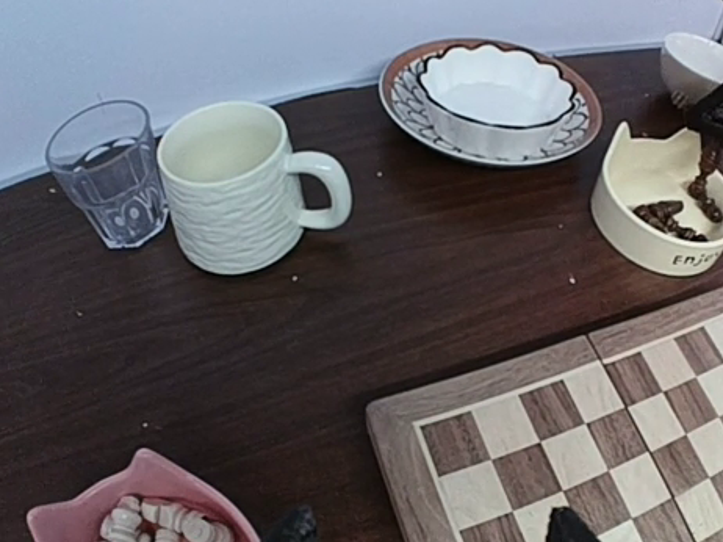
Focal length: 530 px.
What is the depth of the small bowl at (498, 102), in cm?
47.6
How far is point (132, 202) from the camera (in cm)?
34.6
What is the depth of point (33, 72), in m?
0.372
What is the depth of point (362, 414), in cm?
30.4
